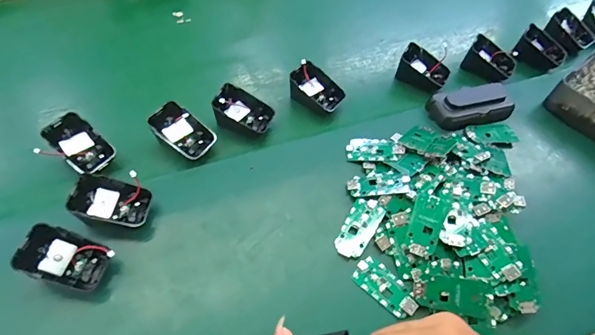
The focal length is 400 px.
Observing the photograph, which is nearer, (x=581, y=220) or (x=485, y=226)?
(x=485, y=226)

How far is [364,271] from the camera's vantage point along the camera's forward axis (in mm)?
384

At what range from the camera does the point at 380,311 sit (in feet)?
1.199

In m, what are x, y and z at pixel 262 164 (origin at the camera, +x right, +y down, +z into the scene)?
(-0.039, -0.003, 0.452)

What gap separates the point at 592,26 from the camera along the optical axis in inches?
24.54

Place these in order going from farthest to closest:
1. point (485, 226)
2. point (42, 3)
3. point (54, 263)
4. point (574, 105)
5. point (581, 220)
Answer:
point (42, 3) > point (574, 105) > point (581, 220) > point (485, 226) > point (54, 263)

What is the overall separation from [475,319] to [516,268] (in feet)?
0.204

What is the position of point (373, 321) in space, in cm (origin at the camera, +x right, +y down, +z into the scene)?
(6.9, 14.0, 36.2)

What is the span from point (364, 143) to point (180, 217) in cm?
21.9

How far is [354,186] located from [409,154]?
72 mm

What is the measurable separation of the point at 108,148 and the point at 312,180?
22.4cm

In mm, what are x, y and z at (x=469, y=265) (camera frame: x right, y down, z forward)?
(164, 93, 379)

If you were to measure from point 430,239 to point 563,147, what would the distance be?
0.263 m

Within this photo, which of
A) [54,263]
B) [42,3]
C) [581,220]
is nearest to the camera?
[54,263]

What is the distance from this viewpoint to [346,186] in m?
0.434

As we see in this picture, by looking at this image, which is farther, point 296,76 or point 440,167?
point 296,76

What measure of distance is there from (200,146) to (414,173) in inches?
9.44

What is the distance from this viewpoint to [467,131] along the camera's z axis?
1.611 ft

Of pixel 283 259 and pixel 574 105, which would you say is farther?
pixel 574 105

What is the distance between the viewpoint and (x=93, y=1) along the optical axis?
653 mm

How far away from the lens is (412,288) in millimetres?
374

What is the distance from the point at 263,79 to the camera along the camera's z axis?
0.535 meters

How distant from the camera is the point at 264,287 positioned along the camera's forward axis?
366 mm
